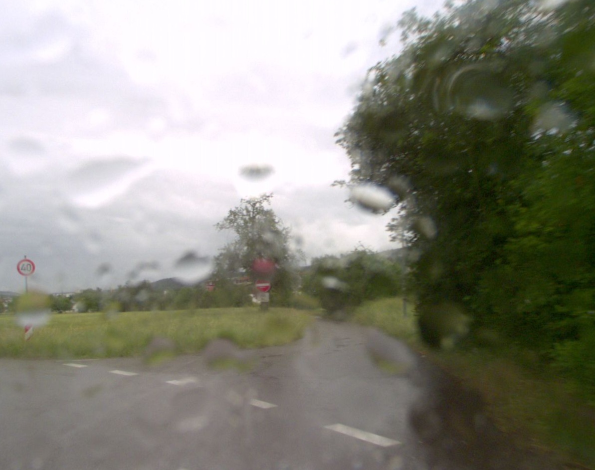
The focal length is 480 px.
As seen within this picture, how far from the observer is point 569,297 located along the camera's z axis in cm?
557

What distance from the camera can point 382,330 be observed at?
2134cm

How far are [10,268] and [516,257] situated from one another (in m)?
15.2

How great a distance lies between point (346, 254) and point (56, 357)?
29412mm

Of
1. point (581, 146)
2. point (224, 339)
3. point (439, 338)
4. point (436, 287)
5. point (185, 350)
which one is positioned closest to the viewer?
point (581, 146)

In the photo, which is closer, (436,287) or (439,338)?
(436,287)

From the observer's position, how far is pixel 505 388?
6431 millimetres

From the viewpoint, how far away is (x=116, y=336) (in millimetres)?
15496

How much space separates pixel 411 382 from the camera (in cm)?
870

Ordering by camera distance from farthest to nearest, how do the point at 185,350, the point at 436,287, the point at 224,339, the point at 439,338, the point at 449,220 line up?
1. the point at 224,339
2. the point at 185,350
3. the point at 439,338
4. the point at 436,287
5. the point at 449,220

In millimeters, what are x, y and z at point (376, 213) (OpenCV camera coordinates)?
(1997, -500, 13452)

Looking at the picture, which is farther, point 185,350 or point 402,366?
point 185,350

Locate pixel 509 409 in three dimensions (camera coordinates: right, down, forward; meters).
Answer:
(2.45, 2.04, 5.79)

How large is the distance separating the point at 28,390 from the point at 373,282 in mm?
30556

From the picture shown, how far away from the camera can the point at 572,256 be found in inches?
224

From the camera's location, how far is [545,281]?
6.31 metres

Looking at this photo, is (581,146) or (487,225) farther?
(487,225)

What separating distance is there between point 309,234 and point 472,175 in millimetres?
11886

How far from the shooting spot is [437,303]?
1092 centimetres

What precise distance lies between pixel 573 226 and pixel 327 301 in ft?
152

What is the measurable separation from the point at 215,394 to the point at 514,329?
481cm

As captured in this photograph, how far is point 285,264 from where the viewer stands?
3976 centimetres

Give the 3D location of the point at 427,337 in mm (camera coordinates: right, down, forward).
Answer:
(3540, 2869, 13780)
